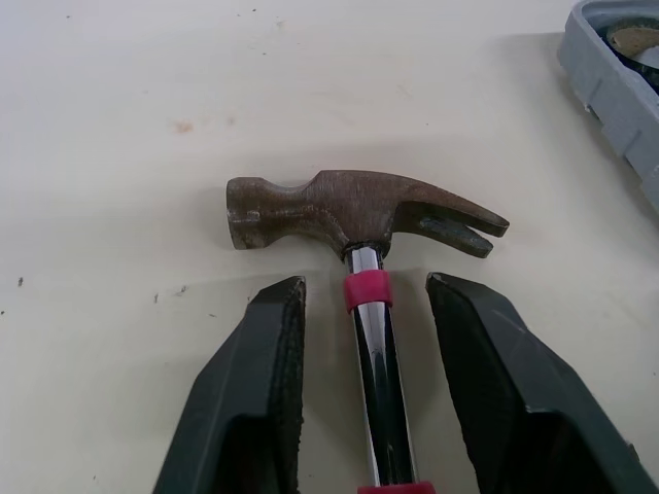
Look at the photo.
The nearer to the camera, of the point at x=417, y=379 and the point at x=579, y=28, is the point at x=417, y=379.
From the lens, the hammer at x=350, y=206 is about 4.0 in away.
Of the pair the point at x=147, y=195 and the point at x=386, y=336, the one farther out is the point at x=147, y=195.
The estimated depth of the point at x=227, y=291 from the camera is 4.3 in.
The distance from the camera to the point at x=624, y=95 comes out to 4.9 in.
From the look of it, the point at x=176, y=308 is 4.1 in from the camera.
